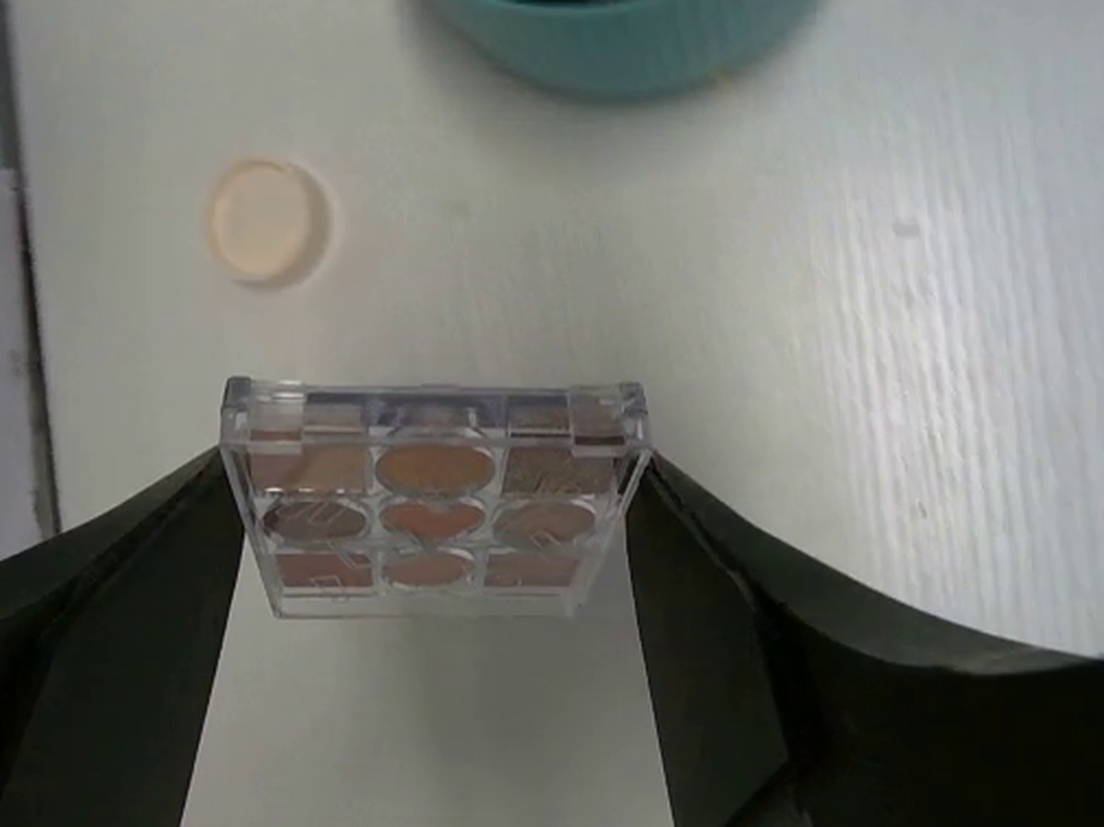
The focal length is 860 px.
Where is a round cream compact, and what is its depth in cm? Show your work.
Position in the image: (269, 221)
Edge pixels: (268, 160), (268, 286)
Size in pixels = 286 - 160 = 126 px
Real size ≈ 5.0 cm
Distance = focal length * real size / size in pixels = 860 * 5.0 / 126 = 34.1 cm
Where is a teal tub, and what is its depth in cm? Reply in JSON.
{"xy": [618, 25], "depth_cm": 21.7}
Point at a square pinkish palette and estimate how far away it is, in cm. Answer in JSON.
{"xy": [433, 494], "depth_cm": 13.6}
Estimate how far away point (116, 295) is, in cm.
36.9
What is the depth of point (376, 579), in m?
0.16
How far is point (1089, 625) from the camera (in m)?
0.26
